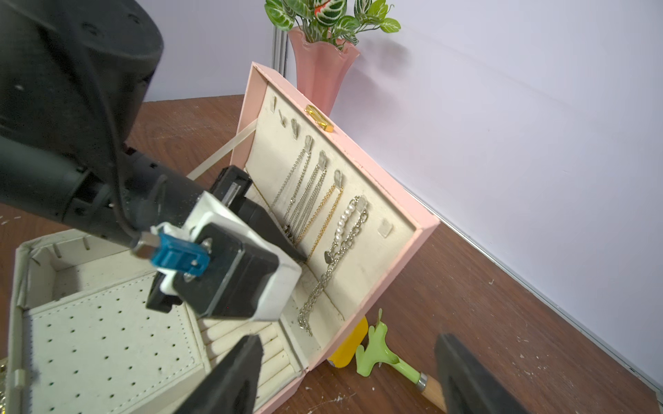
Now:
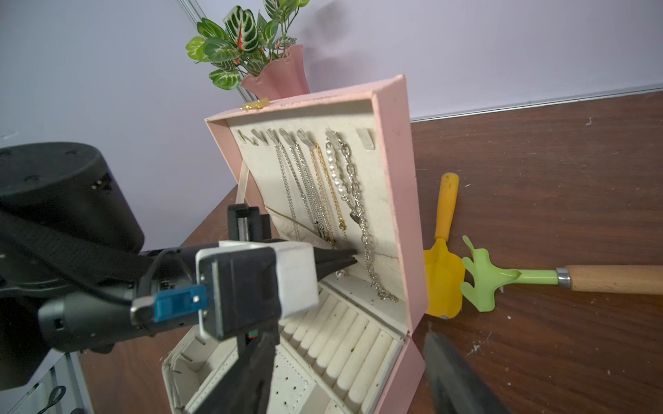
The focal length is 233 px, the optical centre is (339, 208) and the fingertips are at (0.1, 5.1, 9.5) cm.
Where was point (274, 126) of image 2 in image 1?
[316, 138]
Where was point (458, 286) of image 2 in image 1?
[355, 345]
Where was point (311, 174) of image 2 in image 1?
[317, 197]
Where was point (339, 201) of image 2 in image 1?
[324, 236]
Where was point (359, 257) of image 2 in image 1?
[305, 280]
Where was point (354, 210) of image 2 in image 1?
[332, 253]
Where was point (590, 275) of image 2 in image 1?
[437, 391]
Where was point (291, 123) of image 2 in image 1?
[334, 155]
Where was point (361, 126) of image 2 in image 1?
[389, 220]
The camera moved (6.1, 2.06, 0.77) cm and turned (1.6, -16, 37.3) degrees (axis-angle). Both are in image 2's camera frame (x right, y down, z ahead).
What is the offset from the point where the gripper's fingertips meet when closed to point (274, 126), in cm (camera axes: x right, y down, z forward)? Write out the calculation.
In image 1: (316, 138)
Lens distortion: small
Corrected for the turn = (316, 138) rotated by (-1.6, 16, -37.3) degrees = (342, 153)
Disparity in x = 342 - 274 = 68 px
Pixels from centre = 342 - 339 = 3 px
Depth = (focal length * move right - pixels from centre * move ahead) / disparity = (233 * 6.1 - 3 * 0.77) / 68 = (1421.3 - 2.31) / 68 = 1418.99 / 68 = 20.9 cm
Right of the camera: about -5.9 cm
Down from the camera: about -6.9 cm
Offset = (right, down, depth) - fingertips = (-5.9, -6.9, 20.9) - (0.1, 5.1, 9.5) = (-6.0, -12.0, 11.4) cm
If I closed now, would that point be between the fingertips? no
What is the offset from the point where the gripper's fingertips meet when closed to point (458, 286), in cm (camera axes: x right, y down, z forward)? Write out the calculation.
In image 1: (355, 345)
Lens distortion: small, but non-square pixels can throw off triangulation
Estimated depth: about 25.8 cm
Right of the camera: about 13.1 cm
Down from the camera: about 8.1 cm
Offset = (right, down, depth) - fingertips = (13.1, 8.1, 25.8) - (0.1, 5.1, 9.5) = (13.0, 3.0, 16.3) cm
If I closed now, would that point be between the fingertips? no
